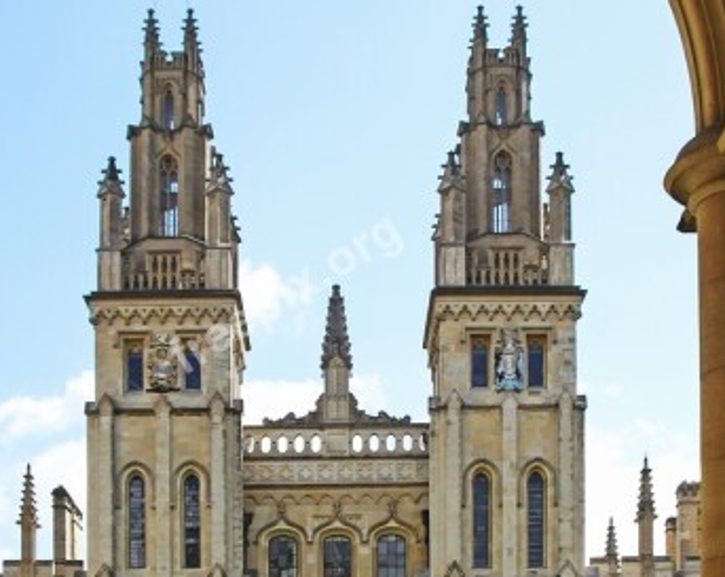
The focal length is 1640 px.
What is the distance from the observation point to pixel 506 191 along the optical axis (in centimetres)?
5751

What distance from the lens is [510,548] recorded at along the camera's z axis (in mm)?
54299

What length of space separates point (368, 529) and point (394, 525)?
2.91ft

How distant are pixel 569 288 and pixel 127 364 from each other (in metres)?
15.2

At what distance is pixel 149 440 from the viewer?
181ft

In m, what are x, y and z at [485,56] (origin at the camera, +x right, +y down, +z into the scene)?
(4.33, -8.20, 58.54)

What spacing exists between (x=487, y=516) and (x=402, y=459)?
3828 mm

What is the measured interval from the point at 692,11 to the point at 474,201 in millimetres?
49399

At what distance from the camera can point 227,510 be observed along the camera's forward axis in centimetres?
5481

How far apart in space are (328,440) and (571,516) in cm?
917

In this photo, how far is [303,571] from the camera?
56213mm

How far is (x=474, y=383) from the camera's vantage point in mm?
55595

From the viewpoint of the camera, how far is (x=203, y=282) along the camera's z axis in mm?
56653

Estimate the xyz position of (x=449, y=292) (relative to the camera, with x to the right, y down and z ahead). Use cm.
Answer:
(293, 15, 5560)

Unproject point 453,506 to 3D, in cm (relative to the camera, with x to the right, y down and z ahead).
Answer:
(303, 726, 5449)

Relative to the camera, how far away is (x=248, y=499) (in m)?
56.8

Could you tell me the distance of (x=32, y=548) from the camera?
59.7 meters

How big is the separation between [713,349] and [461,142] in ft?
167
